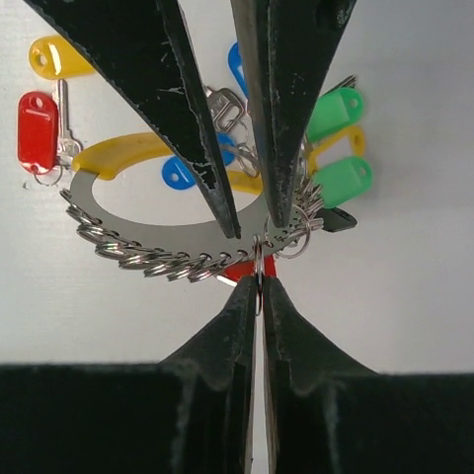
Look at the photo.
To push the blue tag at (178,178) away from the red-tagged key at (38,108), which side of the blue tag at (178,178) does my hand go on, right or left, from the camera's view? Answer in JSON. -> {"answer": "left"}
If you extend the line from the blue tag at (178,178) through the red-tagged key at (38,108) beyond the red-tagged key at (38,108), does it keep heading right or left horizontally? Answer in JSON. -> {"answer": "left"}
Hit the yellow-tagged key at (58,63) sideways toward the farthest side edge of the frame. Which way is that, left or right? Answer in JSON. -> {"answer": "right"}
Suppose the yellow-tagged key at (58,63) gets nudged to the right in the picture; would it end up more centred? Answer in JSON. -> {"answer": "yes"}
